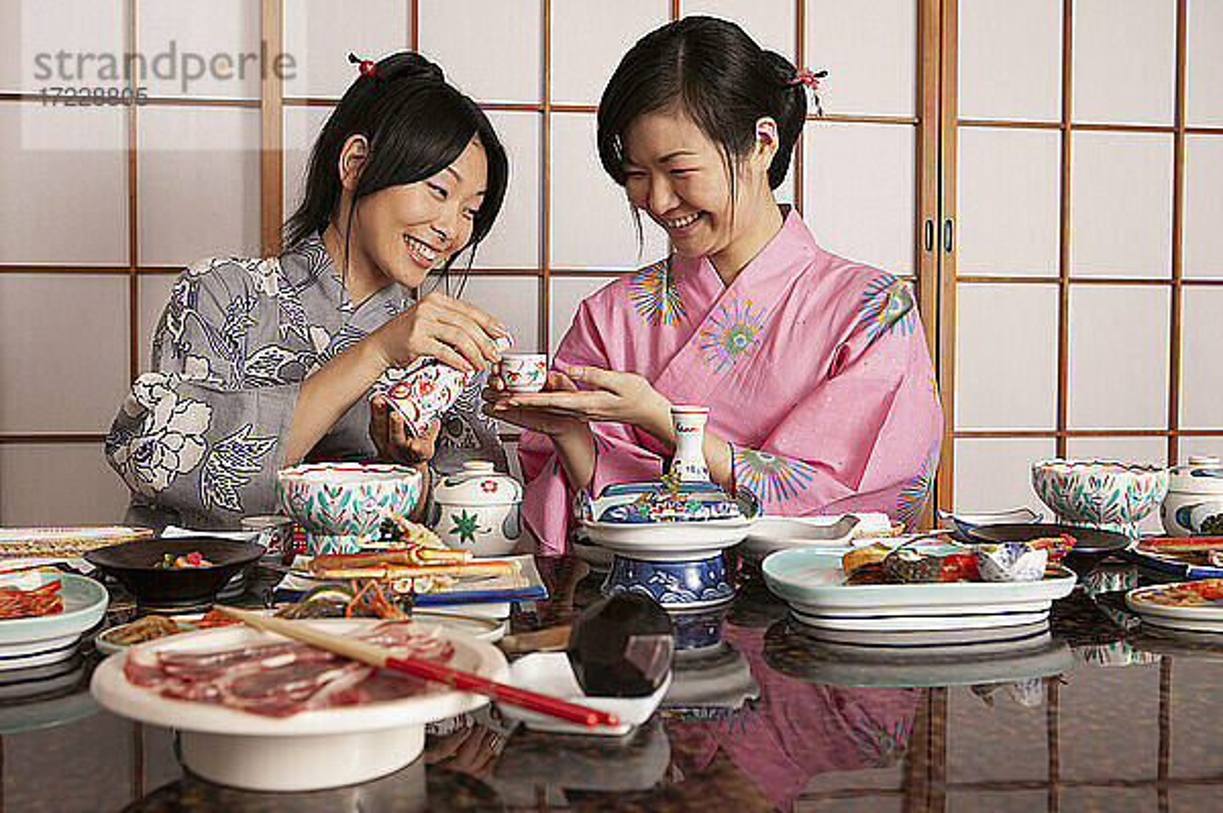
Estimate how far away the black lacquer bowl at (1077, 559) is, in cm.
154.4
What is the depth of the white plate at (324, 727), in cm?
81.2
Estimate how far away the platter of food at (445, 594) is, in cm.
130.3
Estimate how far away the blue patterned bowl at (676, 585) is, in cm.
133.3
